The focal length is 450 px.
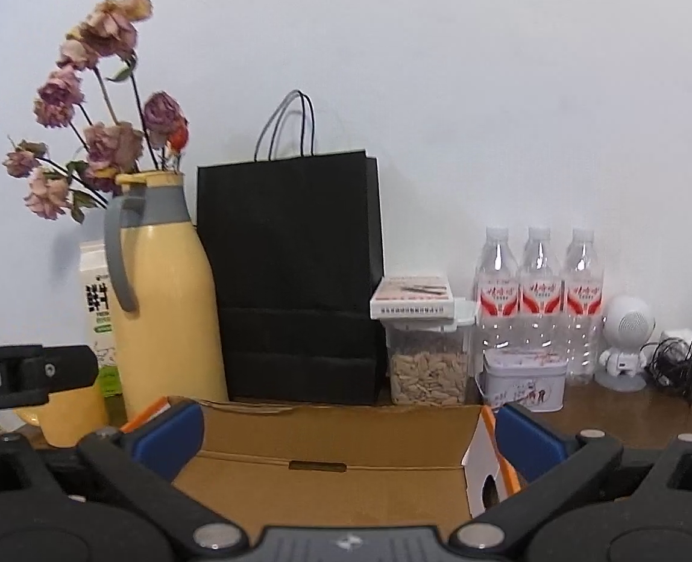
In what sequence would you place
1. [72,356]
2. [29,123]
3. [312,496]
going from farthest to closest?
[29,123], [312,496], [72,356]

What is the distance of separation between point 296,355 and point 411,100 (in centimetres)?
39.8

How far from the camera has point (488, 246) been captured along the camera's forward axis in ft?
2.003

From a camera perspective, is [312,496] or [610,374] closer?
[312,496]

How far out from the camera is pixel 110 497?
6.7 centimetres

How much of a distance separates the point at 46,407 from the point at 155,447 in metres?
0.462

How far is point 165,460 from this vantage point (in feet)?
0.334

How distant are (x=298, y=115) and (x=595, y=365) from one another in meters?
0.582

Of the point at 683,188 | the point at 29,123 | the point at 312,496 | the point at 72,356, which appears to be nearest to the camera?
the point at 72,356

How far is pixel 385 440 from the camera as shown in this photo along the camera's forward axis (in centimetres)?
40.7

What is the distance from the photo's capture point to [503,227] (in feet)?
1.926

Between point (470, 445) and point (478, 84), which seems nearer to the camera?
point (470, 445)

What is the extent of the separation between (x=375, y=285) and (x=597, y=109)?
1.398 feet

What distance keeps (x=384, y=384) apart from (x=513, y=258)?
0.835 feet

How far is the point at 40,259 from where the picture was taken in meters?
0.813

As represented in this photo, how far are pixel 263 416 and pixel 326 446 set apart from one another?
6.9 centimetres

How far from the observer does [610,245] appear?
23.00 inches

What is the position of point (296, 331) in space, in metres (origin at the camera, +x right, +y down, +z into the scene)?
(-0.064, 0.066, 0.584)

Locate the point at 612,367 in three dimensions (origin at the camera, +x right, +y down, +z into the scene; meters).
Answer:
(0.390, 0.123, 0.565)

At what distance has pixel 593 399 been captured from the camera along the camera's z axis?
1.723 feet

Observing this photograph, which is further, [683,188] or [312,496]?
[683,188]

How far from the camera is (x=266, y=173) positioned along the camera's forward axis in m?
0.575

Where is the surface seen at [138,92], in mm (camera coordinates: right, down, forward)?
(-376, -345, 700)
